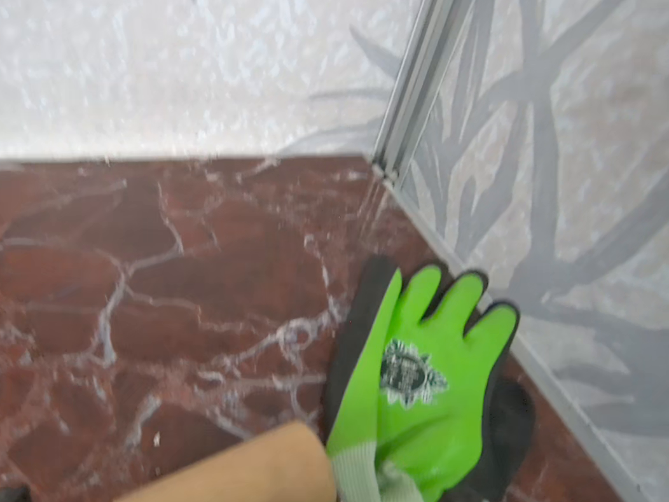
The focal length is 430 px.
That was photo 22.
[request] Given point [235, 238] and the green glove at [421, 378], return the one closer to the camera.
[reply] the green glove at [421, 378]
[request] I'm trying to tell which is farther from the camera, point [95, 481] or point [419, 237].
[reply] point [419, 237]
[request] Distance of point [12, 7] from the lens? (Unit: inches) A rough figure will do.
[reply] about 12 inches
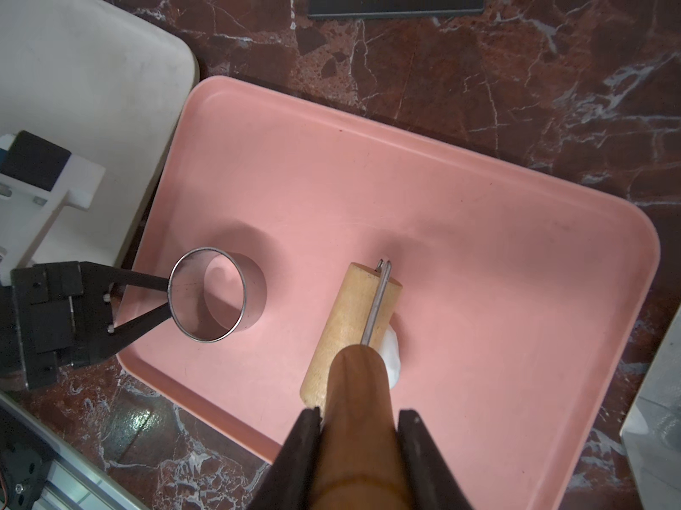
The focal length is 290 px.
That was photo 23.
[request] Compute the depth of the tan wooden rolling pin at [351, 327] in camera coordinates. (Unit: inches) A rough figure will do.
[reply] about 7 inches
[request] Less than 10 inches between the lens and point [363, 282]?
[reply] yes
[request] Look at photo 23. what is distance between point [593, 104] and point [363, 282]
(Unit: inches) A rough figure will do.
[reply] about 8 inches
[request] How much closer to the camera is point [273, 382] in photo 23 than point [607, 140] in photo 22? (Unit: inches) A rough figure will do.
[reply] 4 inches
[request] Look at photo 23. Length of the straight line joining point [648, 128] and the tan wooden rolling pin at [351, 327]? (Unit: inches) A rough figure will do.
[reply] about 9 inches
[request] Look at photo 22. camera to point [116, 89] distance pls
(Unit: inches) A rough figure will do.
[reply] about 15 inches
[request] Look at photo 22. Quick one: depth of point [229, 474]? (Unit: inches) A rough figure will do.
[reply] about 7 inches
